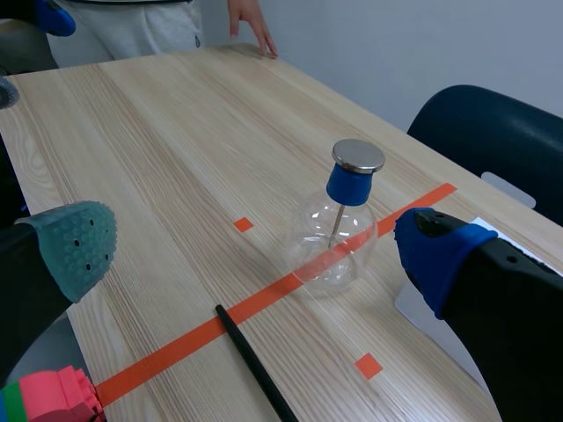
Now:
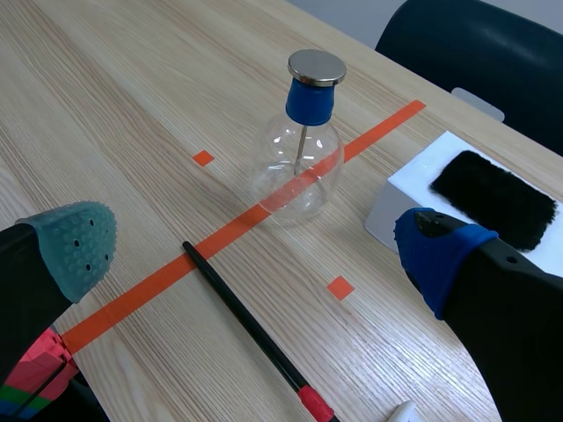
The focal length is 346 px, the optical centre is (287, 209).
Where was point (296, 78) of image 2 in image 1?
[338, 164]
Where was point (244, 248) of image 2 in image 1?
[276, 315]
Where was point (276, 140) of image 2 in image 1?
[315, 215]
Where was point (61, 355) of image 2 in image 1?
[94, 407]
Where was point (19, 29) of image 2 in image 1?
[98, 101]
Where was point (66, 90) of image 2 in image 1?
[128, 155]
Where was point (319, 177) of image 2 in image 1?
[352, 251]
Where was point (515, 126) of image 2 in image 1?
[546, 213]
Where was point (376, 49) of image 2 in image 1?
[409, 133]
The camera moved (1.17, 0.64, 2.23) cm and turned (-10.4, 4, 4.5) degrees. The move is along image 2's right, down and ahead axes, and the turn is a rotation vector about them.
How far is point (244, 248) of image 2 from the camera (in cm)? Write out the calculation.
In image 1: (276, 315)
Lens distortion: small
With the camera's turn undone = (276, 315) rotated by (10.4, -4, -4.5) degrees = (258, 251)
Parallax in x = 258 - 244 = 14 px
Pixels from centre = 258 - 287 = -29 px
Depth = (focal length * move right - pixels from centre * move ahead) / parallax = (346 * 1.17 - (-29) * 2.23) / 14 = (404.82 - (-64.67)) / 14 = 469.49 / 14 = 33.5 cm
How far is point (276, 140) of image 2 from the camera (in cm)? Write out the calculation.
In image 1: (315, 215)
Lens distortion: small
With the camera's turn undone = (315, 215) rotated by (10.4, -4, -4.5) degrees = (289, 151)
Parallax in x = 289 - 276 = 13 px
Pixels from centre = 289 - 287 = 2 px
Depth = (focal length * move right - pixels from centre * move ahead) / parallax = (346 * 1.17 - 2 * 2.23) / 13 = (404.82 - 4.46) / 13 = 400.36 / 13 = 30.8 cm
